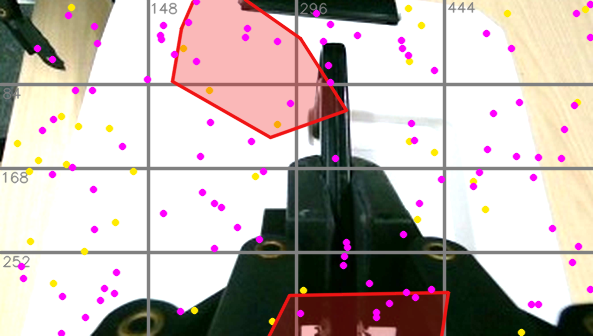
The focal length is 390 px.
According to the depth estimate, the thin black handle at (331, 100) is 0.10 m from the camera.
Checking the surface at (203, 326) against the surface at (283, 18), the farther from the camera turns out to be the surface at (283, 18).
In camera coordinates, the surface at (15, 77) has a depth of 1.03 m.
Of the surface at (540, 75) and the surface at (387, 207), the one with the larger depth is the surface at (540, 75).
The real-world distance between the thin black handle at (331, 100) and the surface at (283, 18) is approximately 0.08 m.
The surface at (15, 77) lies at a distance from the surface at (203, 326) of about 1.25 m.
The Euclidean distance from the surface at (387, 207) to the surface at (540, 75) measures 0.40 m.
